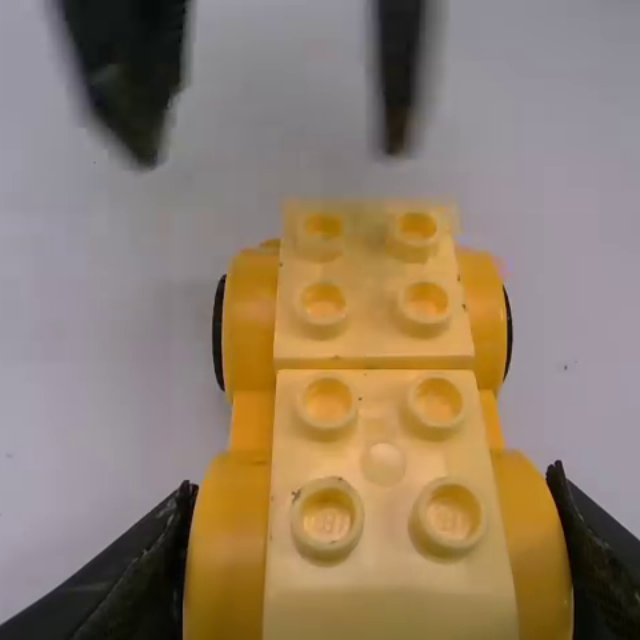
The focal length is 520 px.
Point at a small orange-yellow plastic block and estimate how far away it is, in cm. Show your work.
Location: (386, 550)
Edge pixels: (270, 504), (498, 504)
Size in pixels = 498 - 270 = 228 px
Actual size ≈ 3.1 cm
Distance from the camera = focal length · actual size / size in pixels = 520 · 3.1 / 228 = 7.1 cm
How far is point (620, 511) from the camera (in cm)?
11.2
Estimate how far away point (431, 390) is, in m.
0.081
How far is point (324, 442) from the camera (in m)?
0.076
